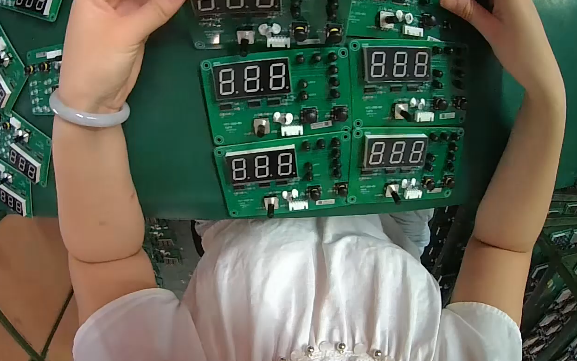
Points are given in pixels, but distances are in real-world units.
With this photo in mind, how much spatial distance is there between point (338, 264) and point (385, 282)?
0.179 feet

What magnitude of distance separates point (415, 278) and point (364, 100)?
0.189 m

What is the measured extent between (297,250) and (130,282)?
172 millimetres

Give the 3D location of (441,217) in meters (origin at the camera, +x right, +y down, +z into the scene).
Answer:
(0.514, 0.124, 0.851)

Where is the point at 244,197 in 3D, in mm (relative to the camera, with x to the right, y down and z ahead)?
(-41, 17, 271)

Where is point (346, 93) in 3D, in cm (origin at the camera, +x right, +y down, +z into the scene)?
(5.0, -7.1, 22.7)

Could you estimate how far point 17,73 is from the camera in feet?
0.638

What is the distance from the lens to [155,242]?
1039mm

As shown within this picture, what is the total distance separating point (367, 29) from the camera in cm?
20.5

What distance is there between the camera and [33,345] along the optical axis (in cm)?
49.1

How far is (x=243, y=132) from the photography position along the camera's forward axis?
242 millimetres

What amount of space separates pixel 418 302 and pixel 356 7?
0.276 meters

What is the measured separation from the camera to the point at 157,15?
14.8 cm

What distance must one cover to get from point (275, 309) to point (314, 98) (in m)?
0.185

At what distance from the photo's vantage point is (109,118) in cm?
17.3

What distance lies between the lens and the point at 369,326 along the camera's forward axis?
9.27 inches

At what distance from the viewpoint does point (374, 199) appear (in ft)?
0.901
